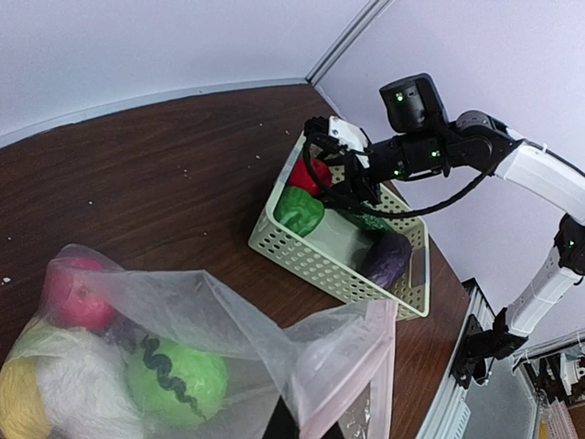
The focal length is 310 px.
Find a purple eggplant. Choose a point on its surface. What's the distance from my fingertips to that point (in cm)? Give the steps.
Where the fingertips would meet: pixel (303, 388), depth ≈ 9.3 cm
Purple eggplant: pixel (387, 261), depth ≈ 47.5 cm
Ahead = object depth − fingertip depth = 47.5 − 9.3 = 38.2 cm
Right of the fingertips ≈ 13.8 cm
Down from the fingertips ≈ -0.2 cm
Total distance = √(ahead² + right² + down²) = √(38.2² + 13.8² + (-0.2)²) = 40.6 cm
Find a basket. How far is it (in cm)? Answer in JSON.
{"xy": [322, 258], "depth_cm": 38.3}
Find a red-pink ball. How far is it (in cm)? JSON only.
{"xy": [74, 305], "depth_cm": 20.8}
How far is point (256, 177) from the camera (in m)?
0.483
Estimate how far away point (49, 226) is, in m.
0.271
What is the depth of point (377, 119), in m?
0.731
